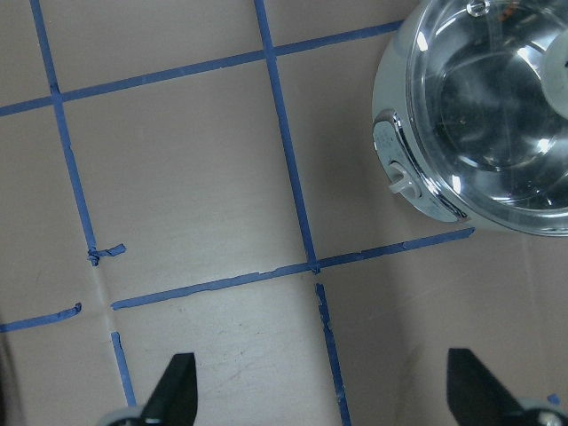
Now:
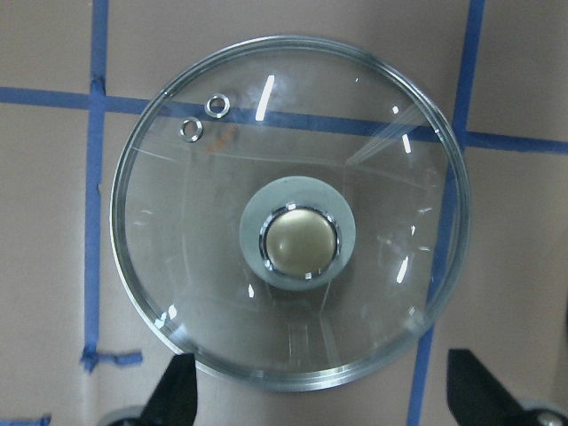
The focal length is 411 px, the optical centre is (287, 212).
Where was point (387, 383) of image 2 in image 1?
[280, 220]
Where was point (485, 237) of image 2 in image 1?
[308, 108]
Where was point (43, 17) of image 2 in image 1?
[14, 63]
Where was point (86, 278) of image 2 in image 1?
[78, 206]
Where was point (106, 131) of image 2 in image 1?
[65, 115]
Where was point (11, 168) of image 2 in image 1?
[19, 153]
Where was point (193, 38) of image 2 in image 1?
[98, 47]
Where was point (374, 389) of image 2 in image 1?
[273, 226]
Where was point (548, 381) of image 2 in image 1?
[386, 189]
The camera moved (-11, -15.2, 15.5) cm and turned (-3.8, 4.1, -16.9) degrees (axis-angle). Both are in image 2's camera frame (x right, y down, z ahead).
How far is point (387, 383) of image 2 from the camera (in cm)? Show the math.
Match in image 1: (280, 220)
Lens distortion: small
Corrected for the turn = (280, 220) rotated by (3.8, -4.1, 16.9) degrees = (253, 186)
Shift in y = 186 − 383 = -197 px
Pixels from centre = 186 − 212 = -26 px
Depth = (focal length × move down − pixels from centre × move ahead) / shift = (411 × (-15.2) − (-26) × 15.5) / (-197) = (-6247.2 − (-403)) / (-197) = -5844.2 / (-197) = 29.7 cm
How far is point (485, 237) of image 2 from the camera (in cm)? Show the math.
Match in image 1: (308, 108)
Lens distortion: small
Corrected for the turn = (308, 108) rotated by (3.8, -4.1, 16.9) degrees = (313, 86)
Shift in x = 313 − 485 = -172 px
Pixels from centre = 313 − 287 = 26 px
Depth = (focal length × move right − pixels from centre × move ahead) / shift = (411 × (-11) − 26 × 15.5) / (-172) = (-4521 − 403) / (-172) = -4924 / (-172) = 28.6 cm
